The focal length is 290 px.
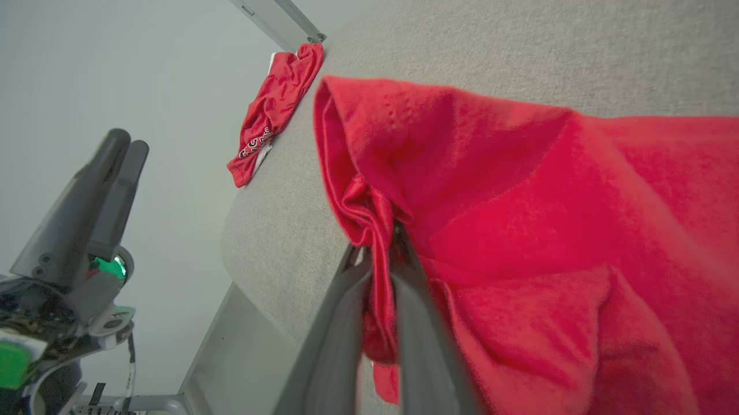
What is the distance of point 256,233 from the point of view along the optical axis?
38.1 cm

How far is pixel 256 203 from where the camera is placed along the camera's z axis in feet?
1.374

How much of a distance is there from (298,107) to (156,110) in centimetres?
45.6

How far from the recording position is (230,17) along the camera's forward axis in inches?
29.46

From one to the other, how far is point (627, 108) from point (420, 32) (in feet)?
0.779

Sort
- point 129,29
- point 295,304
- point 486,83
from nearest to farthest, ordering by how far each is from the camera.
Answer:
point 486,83, point 295,304, point 129,29

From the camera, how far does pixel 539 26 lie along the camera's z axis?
0.671 feet

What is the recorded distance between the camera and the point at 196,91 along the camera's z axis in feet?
2.399

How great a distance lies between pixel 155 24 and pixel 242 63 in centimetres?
20.9

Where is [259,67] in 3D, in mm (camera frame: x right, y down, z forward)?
(-316, -404, 819)

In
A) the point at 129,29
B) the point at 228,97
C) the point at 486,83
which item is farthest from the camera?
the point at 228,97

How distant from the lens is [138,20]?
0.626 m

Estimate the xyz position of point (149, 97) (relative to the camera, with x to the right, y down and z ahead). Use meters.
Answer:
(-0.523, -0.262, 0.662)

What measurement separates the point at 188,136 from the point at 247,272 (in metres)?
0.544

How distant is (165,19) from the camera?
2.166ft

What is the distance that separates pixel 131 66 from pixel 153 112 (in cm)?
10.7

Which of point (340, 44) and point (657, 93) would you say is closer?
point (657, 93)

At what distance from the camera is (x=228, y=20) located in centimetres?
74.6

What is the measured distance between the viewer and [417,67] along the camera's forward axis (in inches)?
11.24

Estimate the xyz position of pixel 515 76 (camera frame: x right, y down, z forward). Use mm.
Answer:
(104, -92, 199)

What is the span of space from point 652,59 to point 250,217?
0.433 m

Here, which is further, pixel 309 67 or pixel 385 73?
pixel 309 67

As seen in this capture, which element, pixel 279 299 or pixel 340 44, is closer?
pixel 279 299
